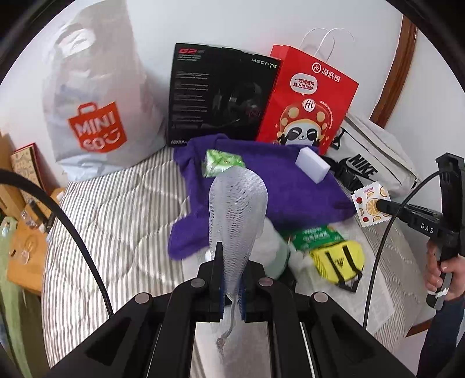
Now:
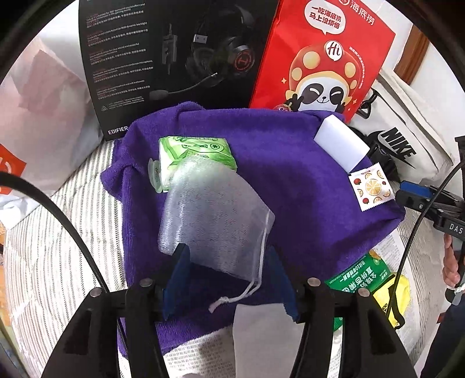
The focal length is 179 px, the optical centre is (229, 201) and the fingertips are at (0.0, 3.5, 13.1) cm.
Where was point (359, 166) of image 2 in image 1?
[324, 180]
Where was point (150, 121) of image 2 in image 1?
[201, 140]
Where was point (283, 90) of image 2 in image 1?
[276, 131]
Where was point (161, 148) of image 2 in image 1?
[207, 154]
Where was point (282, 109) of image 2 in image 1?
[275, 143]
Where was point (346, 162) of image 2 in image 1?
[315, 178]
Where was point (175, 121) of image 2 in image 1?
[214, 143]
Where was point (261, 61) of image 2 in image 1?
[264, 114]
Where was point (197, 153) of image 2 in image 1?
[227, 160]
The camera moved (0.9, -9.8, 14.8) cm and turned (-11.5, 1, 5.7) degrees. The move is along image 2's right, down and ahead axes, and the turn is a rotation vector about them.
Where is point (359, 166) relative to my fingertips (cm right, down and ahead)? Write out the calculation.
Match in image 1: (324, 180)
Lens distortion: too large to triangulate
Depth ≈ 22.8 cm
Right of the camera ≈ 21.0 cm
Down from the camera ≈ -5.7 cm
Offset = (right, down, depth) - fingertips = (21.0, -5.7, 22.8) - (0.0, 3.5, 13.1) = (21.0, -9.2, 9.7) cm
Would closing now pinch that exact spot? no
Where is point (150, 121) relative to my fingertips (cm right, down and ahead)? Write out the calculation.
Match in image 1: (201, 140)
Lens distortion: too large to triangulate
Depth ≈ 17.3 cm
Right of the camera ≈ -8.9 cm
Down from the camera ≈ -9.1 cm
Offset = (right, down, depth) - fingertips = (-8.9, -9.1, 17.3) - (0.0, 3.5, 13.1) = (-8.9, -12.6, 4.2) cm
Would closing now pinch that exact spot? no
